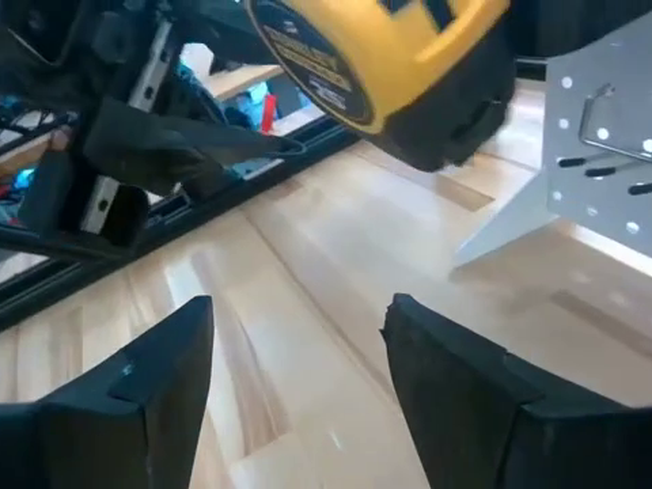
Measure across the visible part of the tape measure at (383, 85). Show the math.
True span ≈ 6.8 cm
Endpoints: (299, 85), (512, 85)
Apparent span = 512 − 299 = 213 px
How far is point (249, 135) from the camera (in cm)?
18.8
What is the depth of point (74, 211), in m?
0.207
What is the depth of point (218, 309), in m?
0.360
